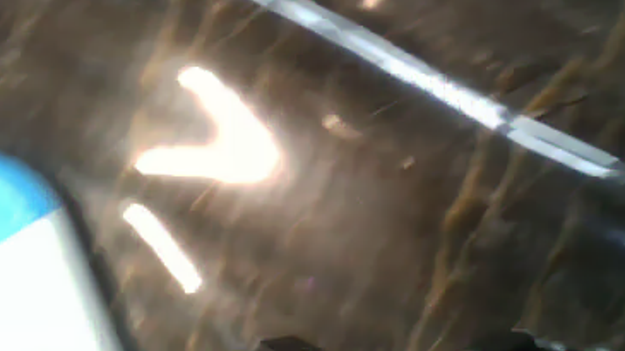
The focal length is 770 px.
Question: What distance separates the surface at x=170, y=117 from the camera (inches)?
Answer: 13.7

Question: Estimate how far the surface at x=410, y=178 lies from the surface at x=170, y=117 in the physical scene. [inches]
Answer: 4.3

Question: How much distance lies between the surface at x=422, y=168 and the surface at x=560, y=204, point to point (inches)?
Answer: 2.4

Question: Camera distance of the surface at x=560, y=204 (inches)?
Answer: 12.7

